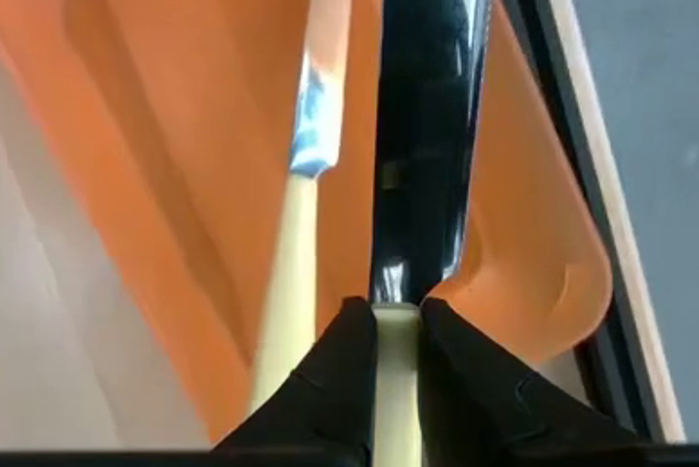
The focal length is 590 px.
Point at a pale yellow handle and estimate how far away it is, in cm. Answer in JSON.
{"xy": [290, 294], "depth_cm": 16.6}
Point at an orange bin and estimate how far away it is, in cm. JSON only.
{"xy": [139, 2], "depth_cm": 20.9}
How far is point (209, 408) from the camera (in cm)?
22.4
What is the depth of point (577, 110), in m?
0.229
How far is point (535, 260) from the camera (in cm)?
21.4
